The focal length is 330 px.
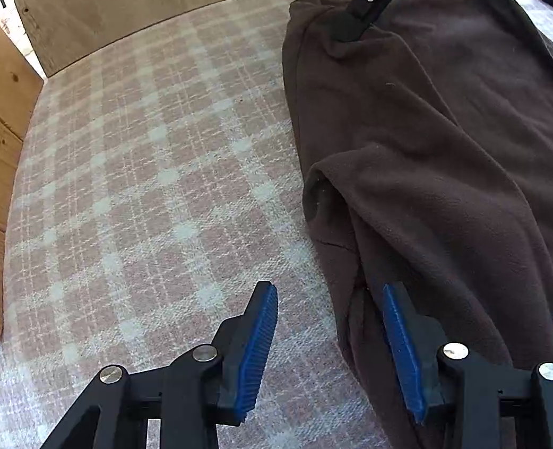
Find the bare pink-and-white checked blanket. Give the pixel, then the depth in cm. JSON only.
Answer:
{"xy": [150, 189], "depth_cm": 17.4}

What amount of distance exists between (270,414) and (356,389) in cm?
3.7

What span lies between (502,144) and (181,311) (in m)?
0.20

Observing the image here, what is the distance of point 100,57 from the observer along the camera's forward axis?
24.6 cm

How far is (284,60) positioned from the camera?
0.649ft

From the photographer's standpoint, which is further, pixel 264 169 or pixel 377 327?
pixel 264 169

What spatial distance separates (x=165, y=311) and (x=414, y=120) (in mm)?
153

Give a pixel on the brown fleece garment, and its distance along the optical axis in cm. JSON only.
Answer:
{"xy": [495, 173], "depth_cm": 12.8}

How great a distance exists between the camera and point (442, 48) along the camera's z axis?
193 millimetres

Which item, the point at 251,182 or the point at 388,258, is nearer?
the point at 388,258

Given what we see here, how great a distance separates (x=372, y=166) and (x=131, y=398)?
130mm

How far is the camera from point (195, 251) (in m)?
0.16

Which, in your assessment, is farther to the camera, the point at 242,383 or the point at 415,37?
the point at 415,37

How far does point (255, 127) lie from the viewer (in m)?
0.19

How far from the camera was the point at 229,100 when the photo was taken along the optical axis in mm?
198

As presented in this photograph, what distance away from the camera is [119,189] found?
0.580 ft

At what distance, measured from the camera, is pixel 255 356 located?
8.6 centimetres

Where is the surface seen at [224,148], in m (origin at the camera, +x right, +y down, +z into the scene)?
(-0.030, -0.042, 0.181)

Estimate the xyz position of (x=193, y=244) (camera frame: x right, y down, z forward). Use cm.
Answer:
(-4.1, 1.0, 15.8)
